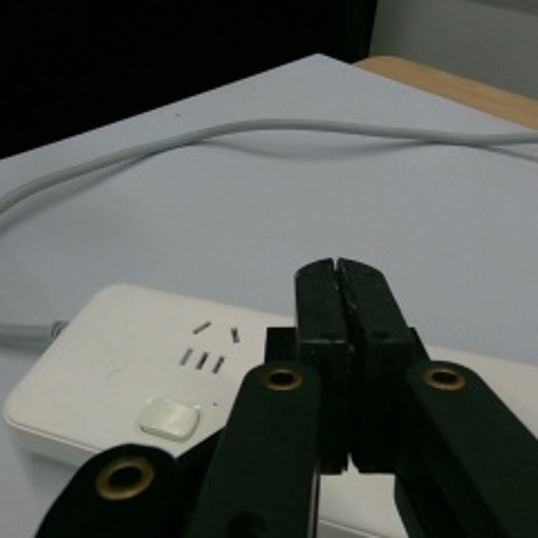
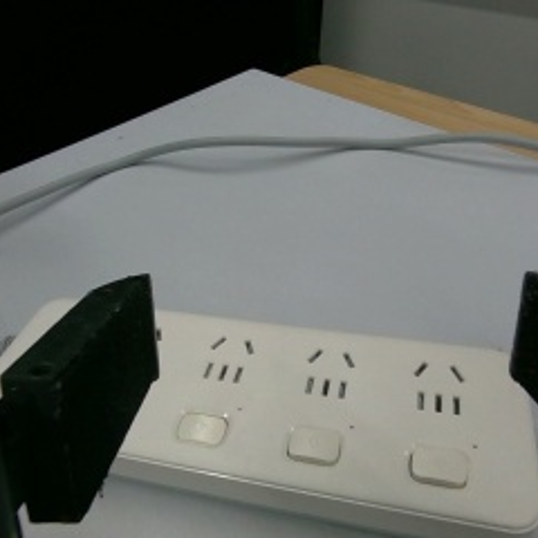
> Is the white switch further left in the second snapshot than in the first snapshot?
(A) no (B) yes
A
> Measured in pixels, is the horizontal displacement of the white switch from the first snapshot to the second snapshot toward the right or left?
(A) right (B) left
A
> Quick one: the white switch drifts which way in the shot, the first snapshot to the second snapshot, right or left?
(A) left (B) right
B
